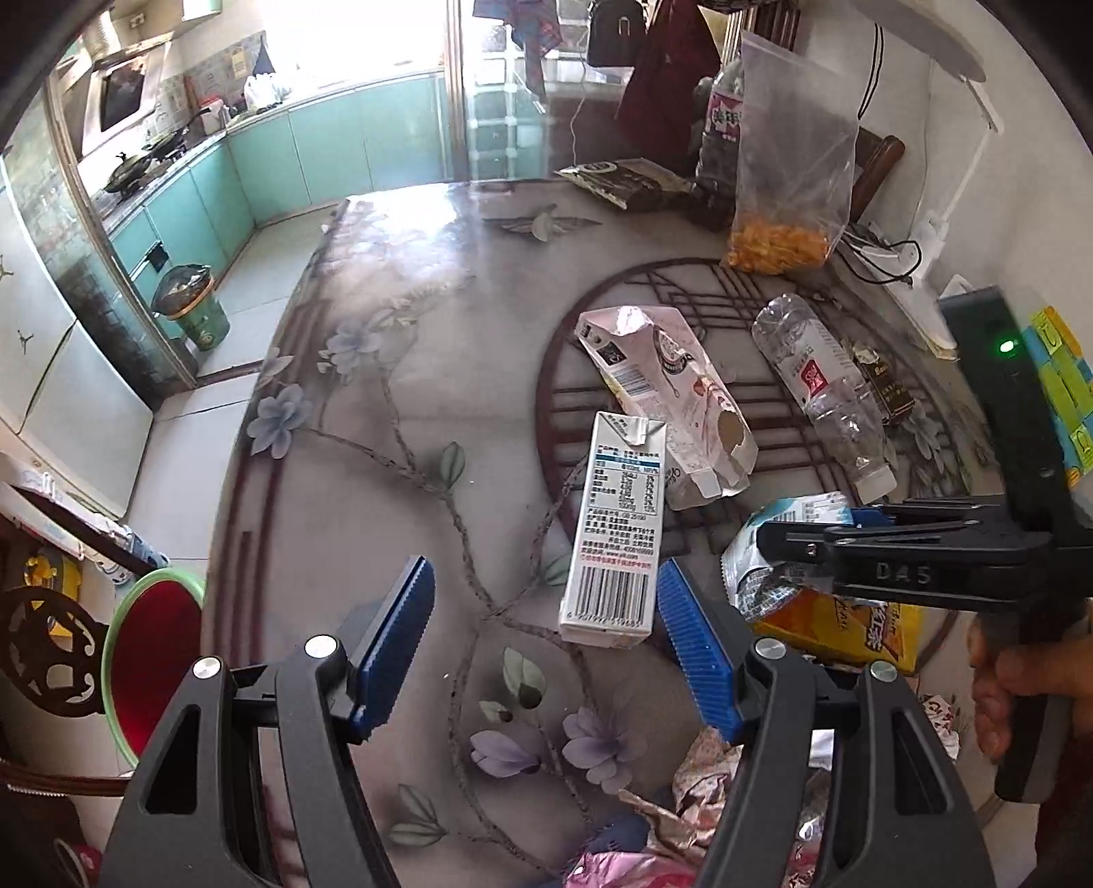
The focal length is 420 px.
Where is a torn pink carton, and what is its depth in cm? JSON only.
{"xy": [673, 403], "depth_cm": 25.5}
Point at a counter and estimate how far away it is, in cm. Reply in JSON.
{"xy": [356, 512], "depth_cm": 23.8}
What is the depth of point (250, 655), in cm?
18.6
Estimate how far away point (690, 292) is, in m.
0.355
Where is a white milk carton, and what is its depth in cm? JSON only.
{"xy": [615, 533], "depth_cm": 18.1}
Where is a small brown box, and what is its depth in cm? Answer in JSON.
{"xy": [885, 382], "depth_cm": 27.8}
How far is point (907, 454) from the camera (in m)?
0.274
